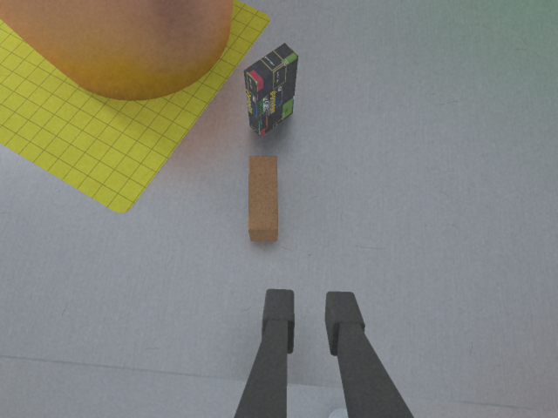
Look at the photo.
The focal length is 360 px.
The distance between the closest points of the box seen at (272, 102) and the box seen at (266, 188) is 3.8 cm.
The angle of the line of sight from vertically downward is 18°.
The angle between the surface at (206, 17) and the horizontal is 83°.
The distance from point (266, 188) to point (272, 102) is 7.5 cm.
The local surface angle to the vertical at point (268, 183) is 90°.
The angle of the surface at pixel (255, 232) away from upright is 2°.
